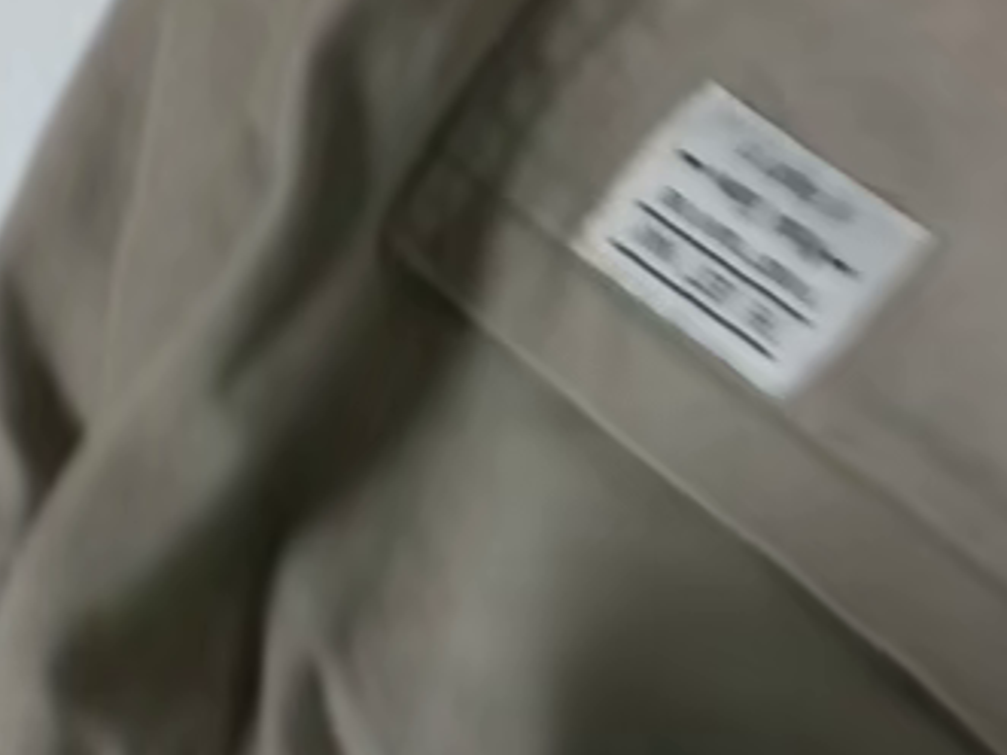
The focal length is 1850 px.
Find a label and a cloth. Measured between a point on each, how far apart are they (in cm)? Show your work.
Label: at (756, 235), depth ≈ 21.8 cm
Cloth: at (737, 674), depth ≈ 20.5 cm
Difference across the image ≈ 5.1 cm
Depth difference = 21.8 - 20.5 = 1.3 cm
Straight-line distance = sqrt(difference across the image^2 + depth difference^2) = sqrt(5.1^2 + 1.3^2) = 5.3 cm
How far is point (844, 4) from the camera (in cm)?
21.9
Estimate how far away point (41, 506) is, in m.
0.24
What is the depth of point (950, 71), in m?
0.21
